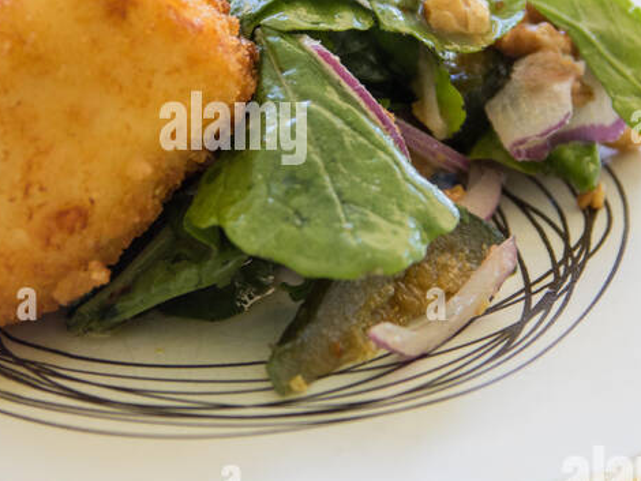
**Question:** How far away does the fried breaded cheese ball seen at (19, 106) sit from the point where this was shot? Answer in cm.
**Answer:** 35.9

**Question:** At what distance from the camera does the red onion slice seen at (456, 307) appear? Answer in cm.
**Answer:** 36.6

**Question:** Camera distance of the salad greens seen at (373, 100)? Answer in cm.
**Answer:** 37.6

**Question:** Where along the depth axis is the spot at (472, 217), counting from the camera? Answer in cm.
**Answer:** 38.6

